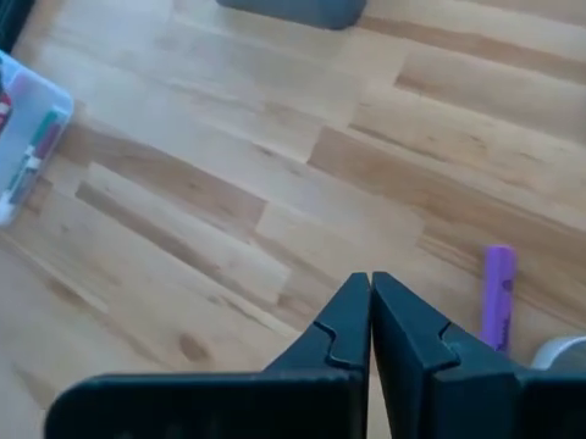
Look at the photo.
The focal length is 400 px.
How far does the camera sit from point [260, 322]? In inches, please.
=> 13.8 inches.
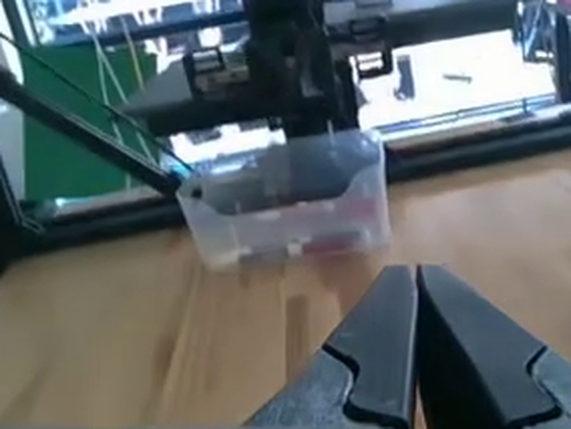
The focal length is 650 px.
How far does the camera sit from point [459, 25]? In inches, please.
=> 43.1 inches.
